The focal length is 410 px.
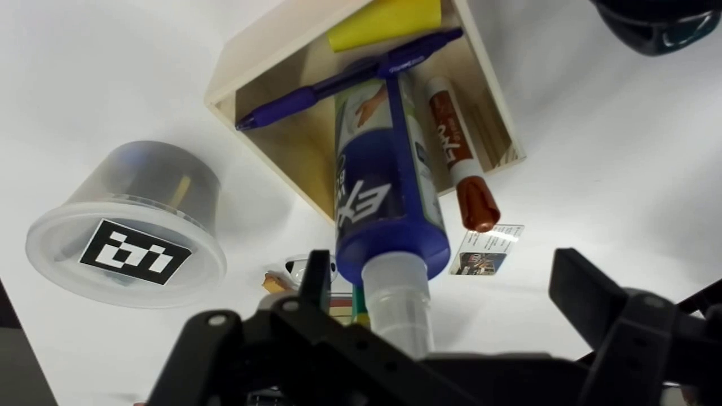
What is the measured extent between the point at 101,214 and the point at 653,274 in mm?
528

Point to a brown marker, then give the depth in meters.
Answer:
(451, 130), 0.233 meters

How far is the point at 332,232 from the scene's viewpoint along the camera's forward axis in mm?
381

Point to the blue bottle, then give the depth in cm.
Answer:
[389,192], 17.7 cm

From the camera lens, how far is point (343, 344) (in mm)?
90

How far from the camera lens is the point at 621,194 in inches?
14.31

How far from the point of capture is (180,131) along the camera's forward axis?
29.0cm

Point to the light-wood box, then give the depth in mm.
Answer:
(271, 51), 193 mm

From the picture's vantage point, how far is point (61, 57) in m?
0.25

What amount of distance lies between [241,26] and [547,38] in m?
0.18

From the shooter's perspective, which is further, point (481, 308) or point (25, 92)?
point (481, 308)

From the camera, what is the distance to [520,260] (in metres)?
0.43

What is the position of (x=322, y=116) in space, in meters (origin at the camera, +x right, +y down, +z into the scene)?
(-0.029, -0.061, 0.282)

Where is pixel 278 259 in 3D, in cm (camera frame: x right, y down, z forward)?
(-8.4, 5.2, 40.6)

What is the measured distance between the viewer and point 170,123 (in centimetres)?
28.5

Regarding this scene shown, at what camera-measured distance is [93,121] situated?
280mm

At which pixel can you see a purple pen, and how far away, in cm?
[338, 84], 22.9 cm

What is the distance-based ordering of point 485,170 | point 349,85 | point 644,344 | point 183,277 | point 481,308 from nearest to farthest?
point 644,344 → point 349,85 → point 485,170 → point 183,277 → point 481,308

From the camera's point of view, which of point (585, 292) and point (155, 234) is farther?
point (155, 234)

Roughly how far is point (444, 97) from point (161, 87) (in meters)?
0.18

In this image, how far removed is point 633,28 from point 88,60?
0.951 ft
